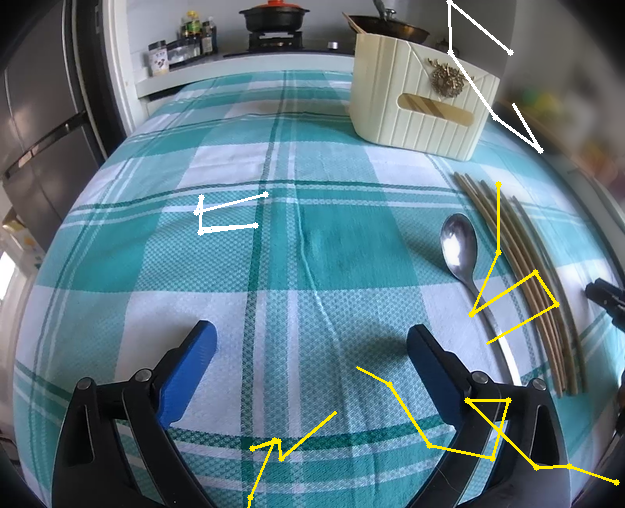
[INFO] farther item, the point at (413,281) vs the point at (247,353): the point at (413,281)
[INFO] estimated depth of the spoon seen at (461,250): 0.138 m
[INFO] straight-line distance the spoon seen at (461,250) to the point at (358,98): 0.209 m
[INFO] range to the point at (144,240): 0.147 m
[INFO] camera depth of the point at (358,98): 0.233 m
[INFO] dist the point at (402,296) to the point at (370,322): 0.027 m
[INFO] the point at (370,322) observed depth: 0.121 m
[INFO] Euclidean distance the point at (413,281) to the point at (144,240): 0.188 m
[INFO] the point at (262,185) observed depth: 0.185 m
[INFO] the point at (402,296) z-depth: 0.131 m
